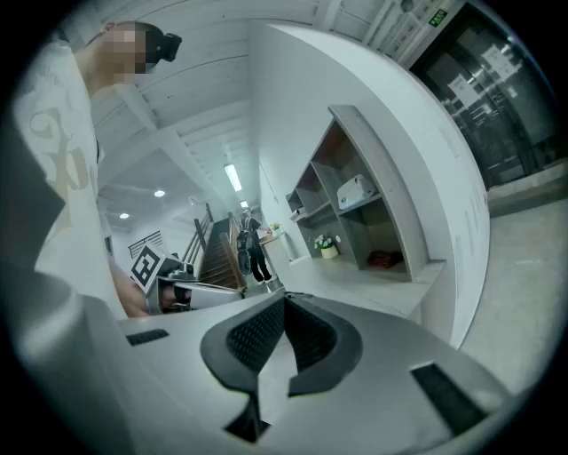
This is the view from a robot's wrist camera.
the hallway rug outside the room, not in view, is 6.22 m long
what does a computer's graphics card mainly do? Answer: renders images for the display
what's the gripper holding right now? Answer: nothing, it's empty
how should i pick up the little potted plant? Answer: by the pot, keeping it upright
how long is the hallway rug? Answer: 6.22 m
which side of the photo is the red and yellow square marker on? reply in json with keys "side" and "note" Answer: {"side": "left", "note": "the square marker is black and white, not red and yellow"}
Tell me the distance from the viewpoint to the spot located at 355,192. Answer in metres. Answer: Around 0.442 metres.
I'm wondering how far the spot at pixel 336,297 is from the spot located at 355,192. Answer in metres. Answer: approx 0.385 metres
